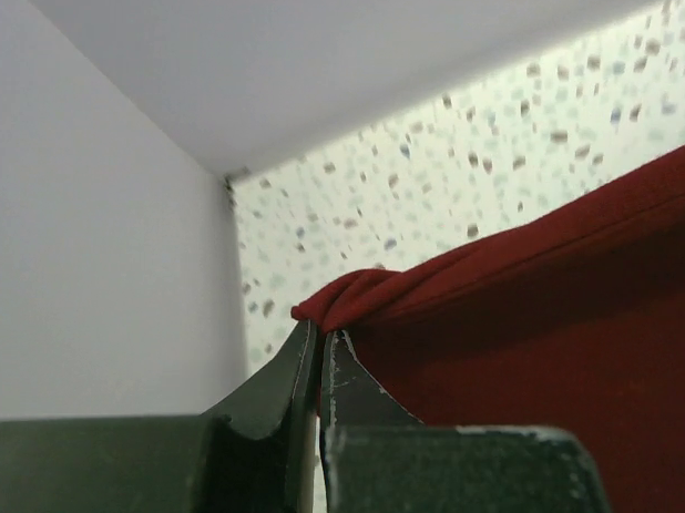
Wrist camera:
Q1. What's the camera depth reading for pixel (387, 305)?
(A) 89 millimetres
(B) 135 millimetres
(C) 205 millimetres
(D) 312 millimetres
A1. B

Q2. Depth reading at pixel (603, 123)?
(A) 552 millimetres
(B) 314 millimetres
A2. A

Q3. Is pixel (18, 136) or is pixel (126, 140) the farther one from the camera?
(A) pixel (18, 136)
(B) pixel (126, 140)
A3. B

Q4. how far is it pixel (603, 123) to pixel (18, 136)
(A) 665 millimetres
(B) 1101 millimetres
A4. A

